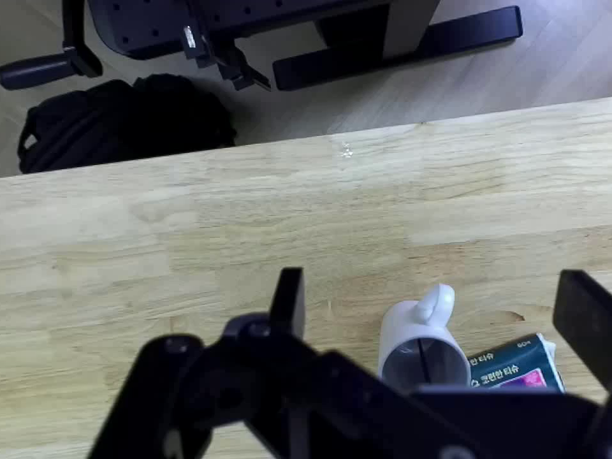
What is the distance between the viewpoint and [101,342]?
59.5 centimetres

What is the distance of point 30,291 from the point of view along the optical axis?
1.951 ft

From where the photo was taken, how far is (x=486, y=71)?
1370mm

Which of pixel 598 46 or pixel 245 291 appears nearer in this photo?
pixel 245 291

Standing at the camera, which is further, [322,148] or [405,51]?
[405,51]

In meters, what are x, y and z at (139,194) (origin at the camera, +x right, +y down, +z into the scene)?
(-0.190, -0.040, 0.557)

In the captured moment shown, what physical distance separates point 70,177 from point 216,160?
0.17 meters

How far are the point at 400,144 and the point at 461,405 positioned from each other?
446mm

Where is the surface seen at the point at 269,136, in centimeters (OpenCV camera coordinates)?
(-11.3, -29.1, 148.3)

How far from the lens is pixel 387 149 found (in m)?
0.51

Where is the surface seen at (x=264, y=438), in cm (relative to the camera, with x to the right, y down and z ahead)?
(-1.0, 5.0, 11.2)

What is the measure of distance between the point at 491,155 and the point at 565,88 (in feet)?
3.54

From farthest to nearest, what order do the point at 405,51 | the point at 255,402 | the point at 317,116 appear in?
the point at 317,116 > the point at 405,51 > the point at 255,402

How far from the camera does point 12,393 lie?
2.041 ft

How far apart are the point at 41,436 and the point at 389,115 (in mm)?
1171

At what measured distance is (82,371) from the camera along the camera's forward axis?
1.984ft

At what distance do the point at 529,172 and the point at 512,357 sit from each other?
207 millimetres

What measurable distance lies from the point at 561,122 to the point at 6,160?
1742 mm

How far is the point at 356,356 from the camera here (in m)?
0.56

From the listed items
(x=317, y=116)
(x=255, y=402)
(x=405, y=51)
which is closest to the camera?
(x=255, y=402)

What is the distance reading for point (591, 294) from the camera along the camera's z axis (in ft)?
0.43

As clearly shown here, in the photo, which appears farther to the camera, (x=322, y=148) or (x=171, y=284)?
(x=171, y=284)

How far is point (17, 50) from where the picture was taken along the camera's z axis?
160.5 centimetres
